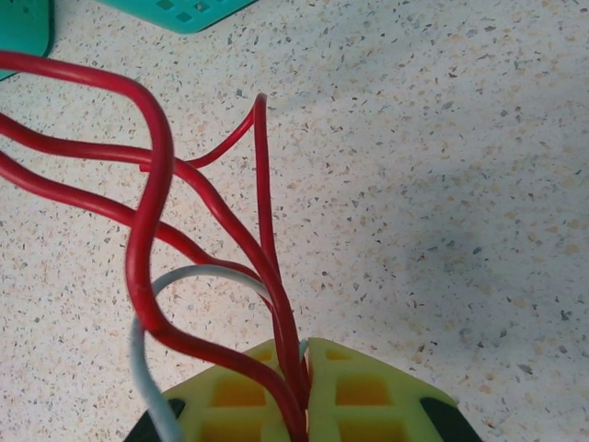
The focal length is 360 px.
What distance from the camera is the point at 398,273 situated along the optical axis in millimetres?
143

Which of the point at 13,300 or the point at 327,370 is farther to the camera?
the point at 13,300

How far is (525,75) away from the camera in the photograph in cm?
13.5

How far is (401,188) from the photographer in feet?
0.482

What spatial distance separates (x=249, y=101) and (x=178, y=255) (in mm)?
85

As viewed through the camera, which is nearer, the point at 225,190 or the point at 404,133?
the point at 404,133

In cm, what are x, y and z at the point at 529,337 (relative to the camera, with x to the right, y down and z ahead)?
(8.2, 3.9, 12.5)

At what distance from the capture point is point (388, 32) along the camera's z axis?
15.6 cm

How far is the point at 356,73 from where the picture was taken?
160 mm

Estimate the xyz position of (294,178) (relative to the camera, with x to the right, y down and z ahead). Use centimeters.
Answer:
(-0.1, -2.1, 16.5)

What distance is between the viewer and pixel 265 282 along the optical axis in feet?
0.237

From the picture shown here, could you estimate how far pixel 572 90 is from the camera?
5.07 inches

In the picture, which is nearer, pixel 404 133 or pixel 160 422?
pixel 160 422

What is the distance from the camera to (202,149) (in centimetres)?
18.5

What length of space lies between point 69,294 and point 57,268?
19mm

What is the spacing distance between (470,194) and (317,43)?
9.8 cm
